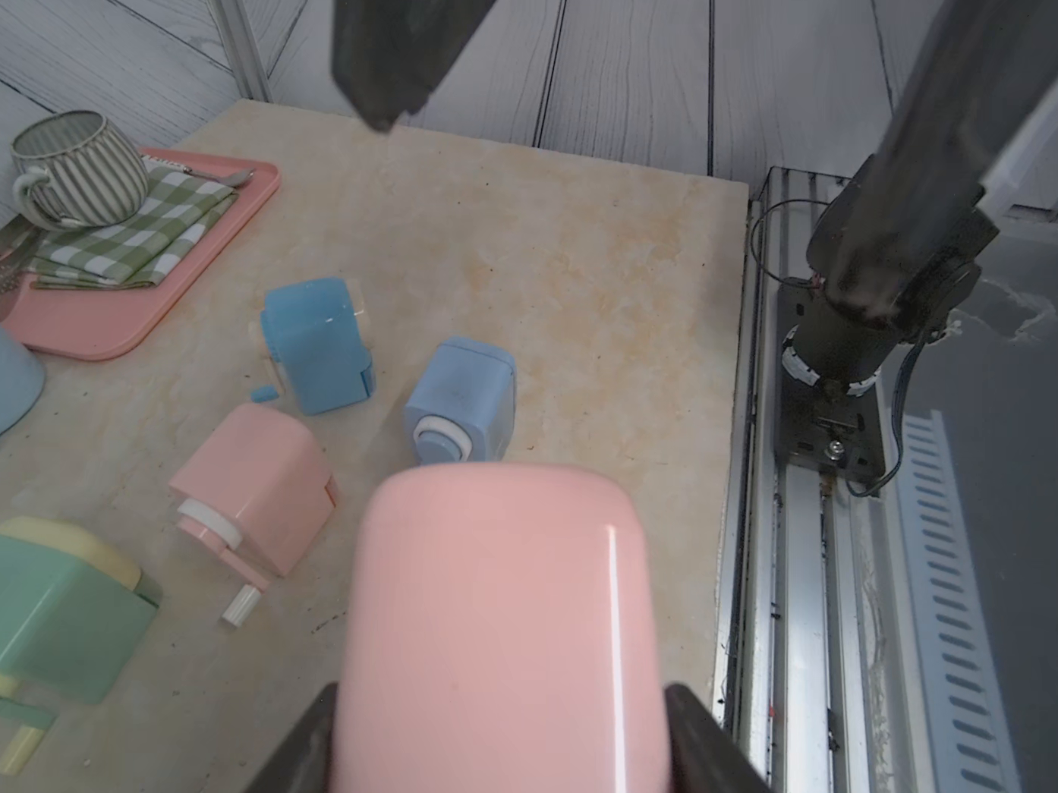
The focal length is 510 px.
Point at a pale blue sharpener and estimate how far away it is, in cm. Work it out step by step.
Position in the image: (313, 317)
Endpoints: (296, 284), (317, 413)
Apparent size = √((317 − 296)² + (413 − 284)²) = 131 px
Actual size ≈ 8.7 cm
Depth = focal length × actual size ÷ apparent size = 510 × 8.7 ÷ 131 = 33.9 cm
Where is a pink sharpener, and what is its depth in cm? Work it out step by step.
Position in the image: (257, 485)
Endpoints: (191, 456), (302, 556)
Apparent size = √((302 − 191)² + (556 − 456)²) = 149 px
Actual size ≈ 8.3 cm
Depth = focal length × actual size ÷ apparent size = 510 × 8.3 ÷ 149 = 28.4 cm
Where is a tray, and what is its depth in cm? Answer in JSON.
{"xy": [75, 323], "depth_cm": 43.6}
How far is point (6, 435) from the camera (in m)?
0.371
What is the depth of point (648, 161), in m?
0.628
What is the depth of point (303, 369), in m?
0.350
